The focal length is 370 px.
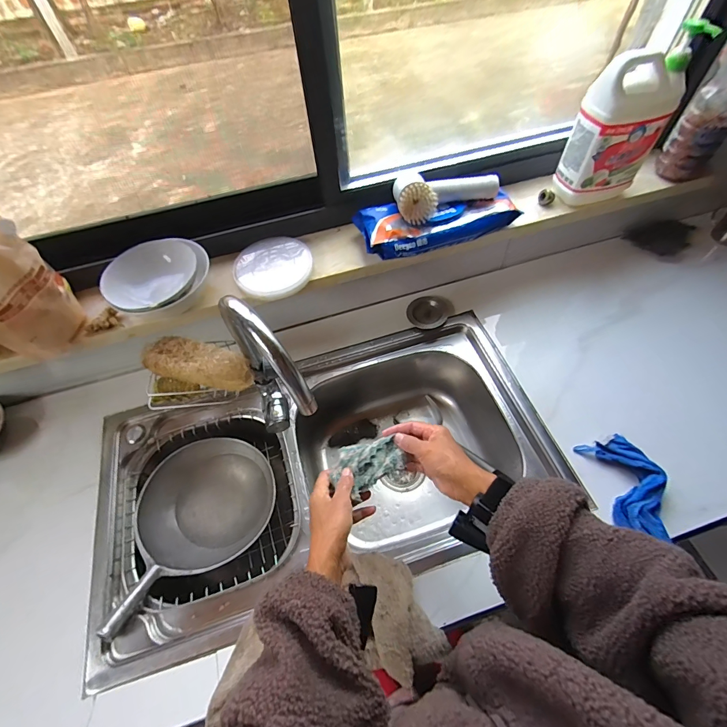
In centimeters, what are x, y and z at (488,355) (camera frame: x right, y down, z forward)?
(25.8, -1.6, 76.1)

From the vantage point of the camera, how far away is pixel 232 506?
2.353 feet

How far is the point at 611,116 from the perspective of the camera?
0.604 m

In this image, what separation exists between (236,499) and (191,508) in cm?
8.3

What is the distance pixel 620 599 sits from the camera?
1.078 ft

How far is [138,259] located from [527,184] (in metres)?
0.788

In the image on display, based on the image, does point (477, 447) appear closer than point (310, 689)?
No

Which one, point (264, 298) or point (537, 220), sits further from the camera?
point (537, 220)

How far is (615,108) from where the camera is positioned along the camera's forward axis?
1.953 ft

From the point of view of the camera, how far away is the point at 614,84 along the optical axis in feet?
1.927

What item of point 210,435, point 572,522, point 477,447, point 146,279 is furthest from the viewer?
point 477,447

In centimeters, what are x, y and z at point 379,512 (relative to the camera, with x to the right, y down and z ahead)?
(3.5, 31.6, 78.4)

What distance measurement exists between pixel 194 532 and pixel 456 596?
472 millimetres

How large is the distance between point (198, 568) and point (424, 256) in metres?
0.682

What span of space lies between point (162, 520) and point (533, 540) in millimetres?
623

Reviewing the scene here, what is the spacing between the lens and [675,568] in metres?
0.310

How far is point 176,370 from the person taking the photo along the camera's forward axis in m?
0.561

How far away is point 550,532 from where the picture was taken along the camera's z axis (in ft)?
1.180

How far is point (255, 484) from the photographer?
0.736m

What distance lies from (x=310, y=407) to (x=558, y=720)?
13.47 inches

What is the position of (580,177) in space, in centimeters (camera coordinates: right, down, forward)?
(40.9, -35.1, 69.7)

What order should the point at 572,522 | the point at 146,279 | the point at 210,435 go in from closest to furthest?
1. the point at 572,522
2. the point at 146,279
3. the point at 210,435

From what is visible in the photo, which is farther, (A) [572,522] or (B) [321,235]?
(B) [321,235]
